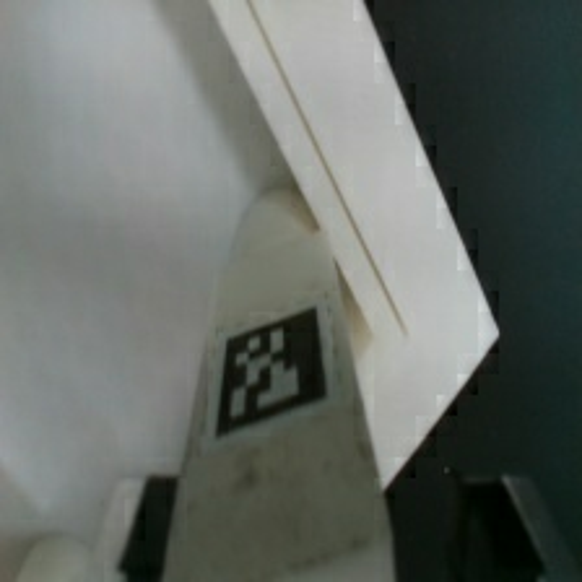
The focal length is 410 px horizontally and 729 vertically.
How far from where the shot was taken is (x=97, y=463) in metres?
0.153

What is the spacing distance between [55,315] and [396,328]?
112mm

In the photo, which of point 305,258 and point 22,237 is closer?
point 305,258

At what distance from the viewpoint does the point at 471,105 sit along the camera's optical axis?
135mm

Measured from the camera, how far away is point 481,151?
139 millimetres

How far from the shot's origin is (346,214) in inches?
4.35

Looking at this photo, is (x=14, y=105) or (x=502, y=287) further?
(x=502, y=287)

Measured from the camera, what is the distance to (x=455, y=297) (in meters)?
0.119

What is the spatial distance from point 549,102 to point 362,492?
4.77 inches

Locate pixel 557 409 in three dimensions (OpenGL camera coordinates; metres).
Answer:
(0.106, -0.028, -0.167)

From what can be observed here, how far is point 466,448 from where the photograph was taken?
168 mm

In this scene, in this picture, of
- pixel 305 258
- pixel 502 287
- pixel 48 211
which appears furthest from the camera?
pixel 502 287

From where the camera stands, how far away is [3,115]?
123mm

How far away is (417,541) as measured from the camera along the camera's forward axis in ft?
0.581

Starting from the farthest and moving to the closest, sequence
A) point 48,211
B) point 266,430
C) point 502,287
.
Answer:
point 502,287 > point 48,211 > point 266,430

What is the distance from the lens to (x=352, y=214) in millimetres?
110

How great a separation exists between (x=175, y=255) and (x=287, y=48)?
2.36 inches

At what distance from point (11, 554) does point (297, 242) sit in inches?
5.42

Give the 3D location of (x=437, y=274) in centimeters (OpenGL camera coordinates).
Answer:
(4.0, 0.2, -11.7)

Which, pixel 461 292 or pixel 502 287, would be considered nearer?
pixel 461 292

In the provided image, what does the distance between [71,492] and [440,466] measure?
14.4 cm

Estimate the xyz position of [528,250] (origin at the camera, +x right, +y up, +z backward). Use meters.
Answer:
(0.084, 0.007, -0.149)
